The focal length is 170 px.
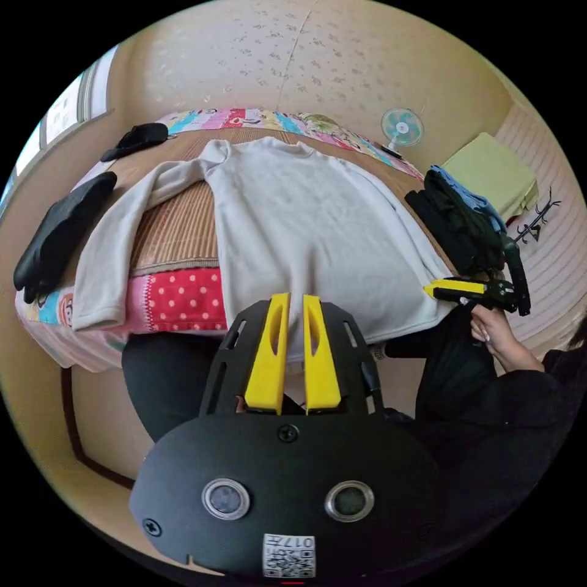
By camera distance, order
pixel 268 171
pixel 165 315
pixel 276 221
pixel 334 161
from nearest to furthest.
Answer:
pixel 165 315
pixel 276 221
pixel 268 171
pixel 334 161

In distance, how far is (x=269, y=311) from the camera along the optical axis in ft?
0.346

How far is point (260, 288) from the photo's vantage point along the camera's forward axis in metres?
0.215

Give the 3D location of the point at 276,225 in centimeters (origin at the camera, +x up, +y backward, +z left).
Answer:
(12.1, -26.8, 3.2)

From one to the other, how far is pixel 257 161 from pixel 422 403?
78.6cm

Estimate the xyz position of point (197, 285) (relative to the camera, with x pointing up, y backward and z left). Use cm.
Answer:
(1.8, -20.3, 12.9)

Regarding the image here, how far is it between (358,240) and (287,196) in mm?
168

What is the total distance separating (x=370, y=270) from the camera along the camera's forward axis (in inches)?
11.25

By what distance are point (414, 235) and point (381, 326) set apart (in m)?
0.255

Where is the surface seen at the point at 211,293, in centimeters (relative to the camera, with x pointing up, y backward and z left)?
(0.8, -20.8, 11.0)

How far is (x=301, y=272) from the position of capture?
0.237 m

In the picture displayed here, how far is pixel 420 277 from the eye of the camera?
31.9cm

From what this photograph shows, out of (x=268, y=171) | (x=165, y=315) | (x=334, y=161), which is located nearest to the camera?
(x=165, y=315)

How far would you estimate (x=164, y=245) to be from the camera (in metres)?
0.212

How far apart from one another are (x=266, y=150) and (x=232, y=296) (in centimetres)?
48.3

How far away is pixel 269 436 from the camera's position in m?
0.044

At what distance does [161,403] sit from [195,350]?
0.294 feet

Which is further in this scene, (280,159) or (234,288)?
(280,159)

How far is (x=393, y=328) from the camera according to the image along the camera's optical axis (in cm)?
31.3

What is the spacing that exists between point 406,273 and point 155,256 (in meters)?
0.450

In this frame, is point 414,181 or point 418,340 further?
point 414,181

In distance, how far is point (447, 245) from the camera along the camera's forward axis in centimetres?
45.0

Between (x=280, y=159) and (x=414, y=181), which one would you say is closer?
(x=280, y=159)
